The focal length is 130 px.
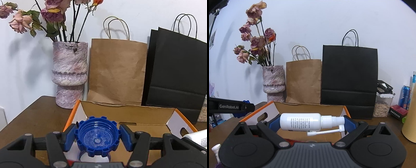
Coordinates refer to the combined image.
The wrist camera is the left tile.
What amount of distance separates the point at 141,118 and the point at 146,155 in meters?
0.363

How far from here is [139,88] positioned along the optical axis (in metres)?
0.461

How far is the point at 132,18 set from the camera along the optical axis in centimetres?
46.2

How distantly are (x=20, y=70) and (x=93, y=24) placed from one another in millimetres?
424

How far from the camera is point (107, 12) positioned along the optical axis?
1.523ft

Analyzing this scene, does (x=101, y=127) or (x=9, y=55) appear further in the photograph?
(x=9, y=55)

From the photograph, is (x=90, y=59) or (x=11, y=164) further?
(x=90, y=59)

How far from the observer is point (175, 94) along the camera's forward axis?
413 mm

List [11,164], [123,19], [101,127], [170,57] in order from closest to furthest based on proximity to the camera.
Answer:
[11,164] < [101,127] < [170,57] < [123,19]

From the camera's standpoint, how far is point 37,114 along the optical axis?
1.326 ft

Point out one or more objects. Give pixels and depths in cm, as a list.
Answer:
- blue cap (97, 139): 13.7 cm
- black bag (179, 69): 39.3 cm
- vase (69, 74): 41.8 cm
- brown bag (116, 71): 46.0 cm
- orange box (134, 116): 40.6 cm

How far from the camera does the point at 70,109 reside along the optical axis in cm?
46.6

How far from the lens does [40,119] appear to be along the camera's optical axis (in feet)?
1.234

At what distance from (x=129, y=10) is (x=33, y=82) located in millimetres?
548

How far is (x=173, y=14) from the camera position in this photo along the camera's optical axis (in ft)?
1.424

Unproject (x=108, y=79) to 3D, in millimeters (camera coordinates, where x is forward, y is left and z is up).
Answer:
(472, -19, 15)

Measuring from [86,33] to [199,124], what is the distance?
612 mm

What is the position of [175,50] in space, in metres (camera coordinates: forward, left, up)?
(0.382, -0.242, 0.116)
